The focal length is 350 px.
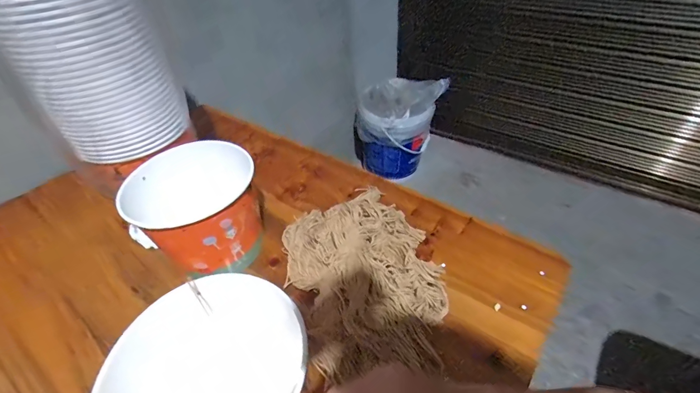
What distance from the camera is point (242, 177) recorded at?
0.451 meters

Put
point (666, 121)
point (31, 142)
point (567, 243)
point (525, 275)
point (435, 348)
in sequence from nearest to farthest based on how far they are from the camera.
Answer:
point (666, 121) → point (435, 348) → point (525, 275) → point (31, 142) → point (567, 243)

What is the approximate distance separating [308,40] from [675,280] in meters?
1.519

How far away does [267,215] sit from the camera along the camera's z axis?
0.576 meters

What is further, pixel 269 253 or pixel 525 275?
pixel 269 253

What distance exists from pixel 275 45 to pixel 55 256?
1216 mm

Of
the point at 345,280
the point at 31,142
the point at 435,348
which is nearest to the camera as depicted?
the point at 435,348

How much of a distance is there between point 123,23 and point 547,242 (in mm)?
1602

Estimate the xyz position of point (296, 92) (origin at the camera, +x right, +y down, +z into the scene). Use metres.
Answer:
(-0.247, -0.484, 1.614)

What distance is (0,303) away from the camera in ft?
1.597

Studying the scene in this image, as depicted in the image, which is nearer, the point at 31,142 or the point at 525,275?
the point at 525,275

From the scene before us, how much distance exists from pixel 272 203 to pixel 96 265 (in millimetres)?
275

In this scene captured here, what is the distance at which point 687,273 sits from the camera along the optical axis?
1024 millimetres

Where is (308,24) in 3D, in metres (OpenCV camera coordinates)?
(-0.169, -0.693, 1.405)

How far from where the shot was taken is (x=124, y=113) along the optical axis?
46.6 cm

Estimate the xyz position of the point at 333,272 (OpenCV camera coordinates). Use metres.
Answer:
(-0.020, 0.093, 0.427)

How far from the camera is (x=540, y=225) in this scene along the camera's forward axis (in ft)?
4.947

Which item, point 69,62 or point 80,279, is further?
point 80,279

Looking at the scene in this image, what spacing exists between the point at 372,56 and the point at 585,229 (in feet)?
3.526

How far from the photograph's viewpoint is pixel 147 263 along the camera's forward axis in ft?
1.712

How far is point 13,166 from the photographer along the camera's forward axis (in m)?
0.646

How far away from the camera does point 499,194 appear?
1.683m

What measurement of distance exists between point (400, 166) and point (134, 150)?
45.82 inches
